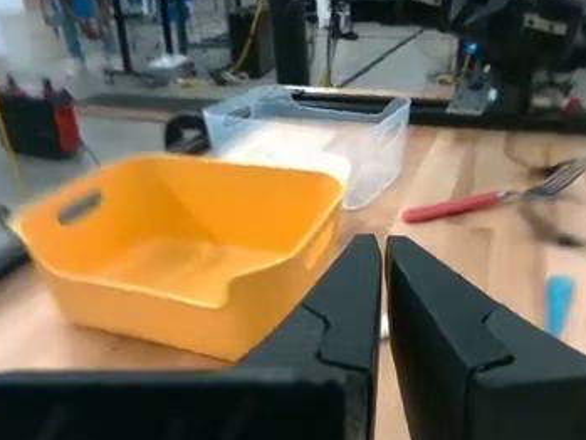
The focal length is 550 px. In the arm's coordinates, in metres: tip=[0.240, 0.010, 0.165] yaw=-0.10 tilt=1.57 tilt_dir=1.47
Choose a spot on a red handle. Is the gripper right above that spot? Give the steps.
Red handle: at (454, 207)
Going straight down, the gripper lands: below the picture
Error right in the picture ≈ 0.099 m
Error up in the picture ≈ 0.369 m
Picture right, in the arm's axes = (cos(yaw), sin(yaw)) = (cos(-0.10), sin(-0.10)) = (0.995, -0.100)
Picture up, in the arm's axes = (-sin(yaw), cos(yaw)) = (0.100, 0.995)
Move = error right × picture right + error up × picture up = 0.099 × (0.995, -0.100) + 0.369 × (0.100, 0.995) = (0.135, 0.357) m
Target = tip + move = (0.240, 0.010) + (0.135, 0.357) = (0.375, 0.367) m
Distance to move = √(0.135² + 0.357²) = 0.382 m
Lined up (within 0.02 m)? 0.382 ≥ 0.02, so no
